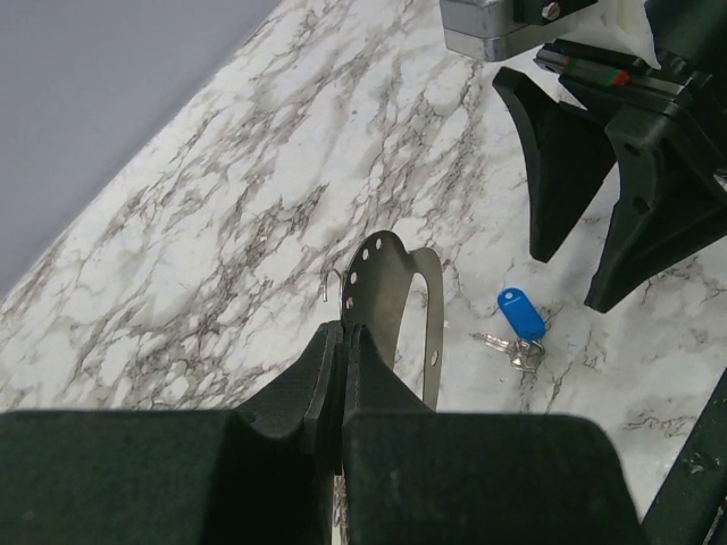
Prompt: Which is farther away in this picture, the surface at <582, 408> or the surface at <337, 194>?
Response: the surface at <337, 194>

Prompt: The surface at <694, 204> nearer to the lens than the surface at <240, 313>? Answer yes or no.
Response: yes

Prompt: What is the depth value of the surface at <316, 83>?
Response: ~22.6 inches

